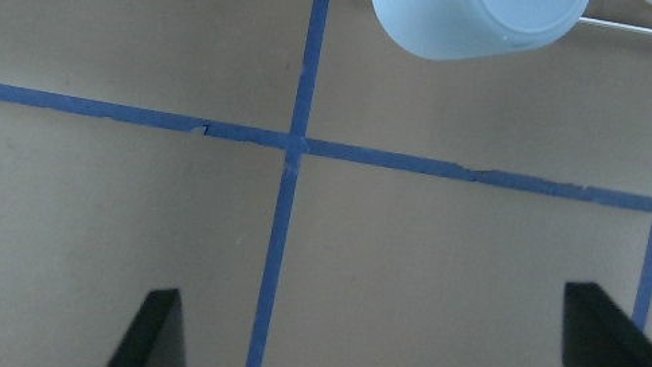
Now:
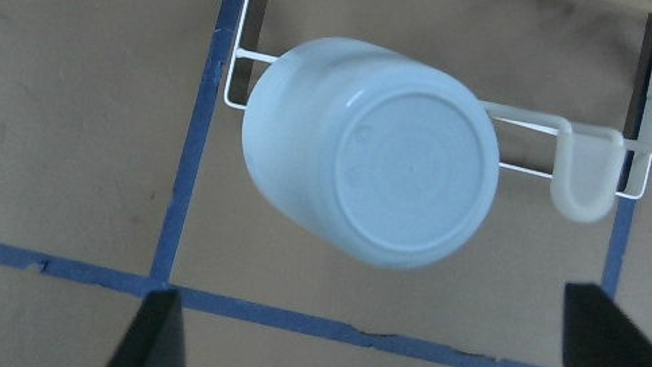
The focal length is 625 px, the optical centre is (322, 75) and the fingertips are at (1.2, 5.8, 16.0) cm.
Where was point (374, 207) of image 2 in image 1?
[505, 1]
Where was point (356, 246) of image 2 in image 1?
[494, 30]
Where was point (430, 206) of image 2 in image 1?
out of view
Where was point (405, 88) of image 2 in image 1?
out of view
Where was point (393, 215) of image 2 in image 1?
[519, 7]
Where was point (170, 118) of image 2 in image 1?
[295, 2]
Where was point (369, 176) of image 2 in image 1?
out of view
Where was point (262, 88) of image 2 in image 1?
out of view
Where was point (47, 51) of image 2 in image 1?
out of view
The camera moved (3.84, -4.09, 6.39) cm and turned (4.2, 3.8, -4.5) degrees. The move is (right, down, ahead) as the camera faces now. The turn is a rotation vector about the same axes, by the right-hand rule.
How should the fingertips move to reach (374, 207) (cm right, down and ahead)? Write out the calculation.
In image 1: (505, 1)
Lens distortion: small
Corrected for the turn = (505, 1) rotated by (-4.2, -3.8, 4.5) degrees = (463, 61)
Disparity in y = 61 − 207 = -146 px
Pixels from centre = 61 − 75 = -14 px
Depth = (focal length × move down − pixels from centre × move ahead) ÷ disparity = (625 × (-4.09) − (-14) × 6.39) ÷ (-146) = (-2556.25 − (-89.46)) ÷ (-146) = -2466.79 ÷ (-146) = 16.9 cm
Right of the camera = (x − centre x) × depth ÷ focal length = (374 − 322) × 16.9 ÷ 625 = 1.4 cm
Down from the camera = (y − centre y) × depth ÷ focal length = (207 − 75) × 16.9 ÷ 625 = 3.6 cm
From the fingertips = (right, down, depth) − fingertips = (1.4, 3.6, 16.9) − (1.2, 5.8, 16.0) = (0.2, -2.2, 0.9) cm
Between the fingers? no
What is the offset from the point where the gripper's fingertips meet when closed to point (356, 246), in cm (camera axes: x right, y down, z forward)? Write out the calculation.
In image 1: (494, 30)
Lens distortion: small
Corrected for the turn = (494, 30) rotated by (-4.2, -3.8, 4.5) degrees = (451, 88)
Disparity in y = 88 − 246 = -158 px
Pixels from centre = 88 − 75 = 13 px
Depth = (focal length × move down − pixels from centre × move ahead) ÷ disparity = (625 × (-4.09) − 13 × 6.39) ÷ (-158) = (-2556.25 − 83.07) ÷ (-158) = -2639.32 ÷ (-158) = 16.7 cm
Right of the camera = (x − centre x) × depth ÷ focal length = (356 − 322) × 16.7 ÷ 625 = 0.9 cm
Down from the camera = (y − centre y) × depth ÷ focal length = (246 − 75) × 16.7 ÷ 625 = 4.6 cm
From the fingertips = (right, down, depth) − fingertips = (0.9, 4.6, 16.7) − (1.2, 5.8, 16.0) = (-0.3, -1.2, 0.7) cm
Between the fingers? maybe
